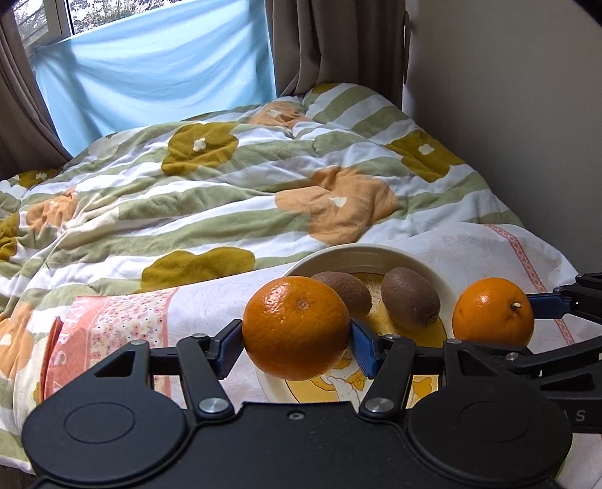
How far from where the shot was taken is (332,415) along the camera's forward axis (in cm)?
6.0

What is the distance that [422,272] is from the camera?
0.874 ft

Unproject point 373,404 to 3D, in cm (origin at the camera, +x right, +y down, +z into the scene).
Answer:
(1.9, 3.6, 6.2)

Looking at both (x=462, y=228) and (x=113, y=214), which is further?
(x=113, y=214)

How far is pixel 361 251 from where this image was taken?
285 millimetres

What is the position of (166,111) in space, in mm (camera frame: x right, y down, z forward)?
(-638, -736, 1126)

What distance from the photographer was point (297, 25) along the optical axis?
2.584 ft

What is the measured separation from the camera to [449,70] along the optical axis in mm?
789

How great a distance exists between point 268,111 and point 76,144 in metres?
1.058

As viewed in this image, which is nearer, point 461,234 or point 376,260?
point 376,260

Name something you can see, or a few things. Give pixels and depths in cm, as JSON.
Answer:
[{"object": "pink patterned cloth", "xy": [112, 323], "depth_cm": 27.6}, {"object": "cream bowl", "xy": [376, 253], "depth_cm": 28.4}]

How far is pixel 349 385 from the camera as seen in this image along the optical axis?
8.88 inches

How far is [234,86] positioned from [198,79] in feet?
0.589

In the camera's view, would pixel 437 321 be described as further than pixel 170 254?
No

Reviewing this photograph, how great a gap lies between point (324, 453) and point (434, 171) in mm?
817

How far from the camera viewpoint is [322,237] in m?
0.577

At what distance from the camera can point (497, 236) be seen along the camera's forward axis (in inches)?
12.83

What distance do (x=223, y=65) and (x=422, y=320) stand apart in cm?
136.1
